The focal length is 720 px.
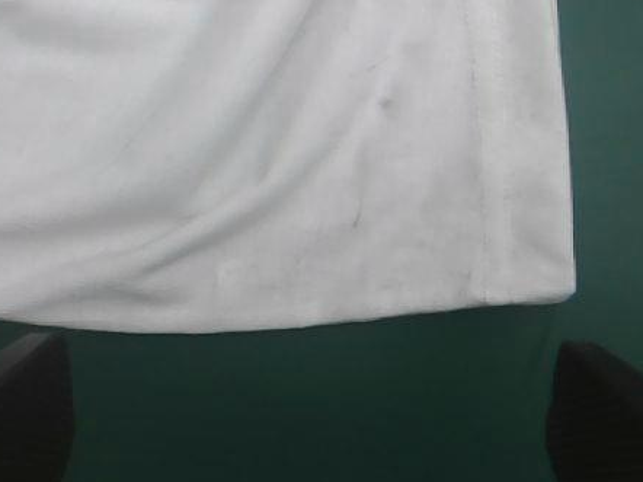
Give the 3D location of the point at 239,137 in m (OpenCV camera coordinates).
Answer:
(-0.025, -0.032, 0.219)

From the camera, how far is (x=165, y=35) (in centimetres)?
21.4

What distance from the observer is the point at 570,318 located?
21.7 centimetres

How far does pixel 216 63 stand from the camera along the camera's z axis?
0.214m

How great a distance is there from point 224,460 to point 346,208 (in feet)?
0.303

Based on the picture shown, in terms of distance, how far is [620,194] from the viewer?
0.209 metres

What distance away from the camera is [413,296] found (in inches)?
8.76

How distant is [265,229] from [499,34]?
0.090 metres

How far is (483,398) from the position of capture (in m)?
0.225

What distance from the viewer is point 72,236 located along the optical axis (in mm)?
229

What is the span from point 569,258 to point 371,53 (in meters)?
0.084

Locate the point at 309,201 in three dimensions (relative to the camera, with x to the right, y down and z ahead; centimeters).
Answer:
(-0.4, -1.2, 22.0)

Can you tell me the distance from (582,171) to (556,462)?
0.109 m

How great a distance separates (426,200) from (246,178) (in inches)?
2.19

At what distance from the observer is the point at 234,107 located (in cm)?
21.7

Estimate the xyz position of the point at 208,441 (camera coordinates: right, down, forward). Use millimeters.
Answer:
(-37, 65, 239)

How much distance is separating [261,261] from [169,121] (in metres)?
0.052

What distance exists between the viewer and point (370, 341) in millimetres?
226
